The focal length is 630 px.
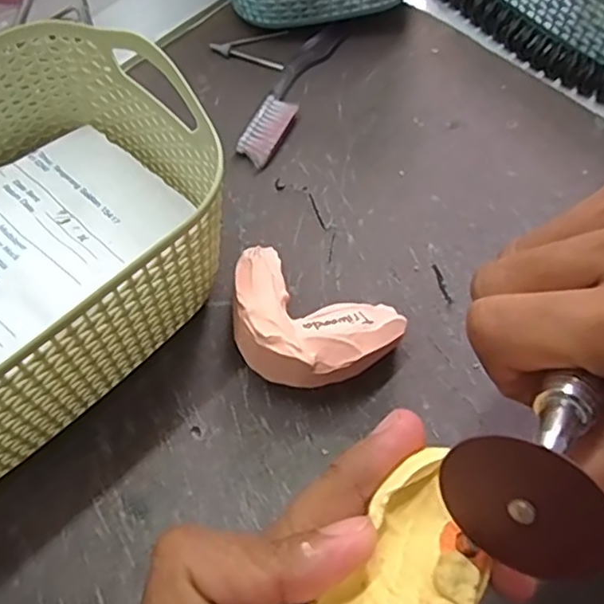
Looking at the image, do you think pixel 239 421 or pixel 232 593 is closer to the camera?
pixel 232 593

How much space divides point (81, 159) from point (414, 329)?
0.512ft

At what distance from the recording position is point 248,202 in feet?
0.96

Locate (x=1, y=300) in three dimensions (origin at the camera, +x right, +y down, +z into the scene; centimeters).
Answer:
(-10.4, -0.1, 21.1)

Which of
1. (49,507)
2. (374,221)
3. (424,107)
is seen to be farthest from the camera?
(424,107)

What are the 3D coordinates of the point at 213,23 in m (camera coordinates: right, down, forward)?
(-0.049, -0.156, 0.338)

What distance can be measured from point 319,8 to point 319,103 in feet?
0.16

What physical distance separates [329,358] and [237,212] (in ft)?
0.30

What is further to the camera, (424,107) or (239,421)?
(424,107)

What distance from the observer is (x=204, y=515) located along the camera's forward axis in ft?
0.77

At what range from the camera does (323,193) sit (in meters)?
0.30

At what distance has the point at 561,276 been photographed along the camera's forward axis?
0.18 m

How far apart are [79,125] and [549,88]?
23.3 centimetres

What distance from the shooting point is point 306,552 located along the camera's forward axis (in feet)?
0.47

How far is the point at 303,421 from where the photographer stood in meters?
0.25

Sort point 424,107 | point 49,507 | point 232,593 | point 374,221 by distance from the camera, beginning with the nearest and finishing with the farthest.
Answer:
point 232,593, point 49,507, point 374,221, point 424,107

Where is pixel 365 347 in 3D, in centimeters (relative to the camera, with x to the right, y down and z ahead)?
(2.2, 1.6, 23.8)

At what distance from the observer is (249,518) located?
23.6 cm

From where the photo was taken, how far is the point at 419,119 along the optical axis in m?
0.32

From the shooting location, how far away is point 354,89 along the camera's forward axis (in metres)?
0.33

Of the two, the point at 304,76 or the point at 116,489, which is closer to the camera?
the point at 116,489

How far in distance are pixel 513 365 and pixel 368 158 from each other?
0.16 m

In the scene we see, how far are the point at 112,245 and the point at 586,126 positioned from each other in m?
0.23
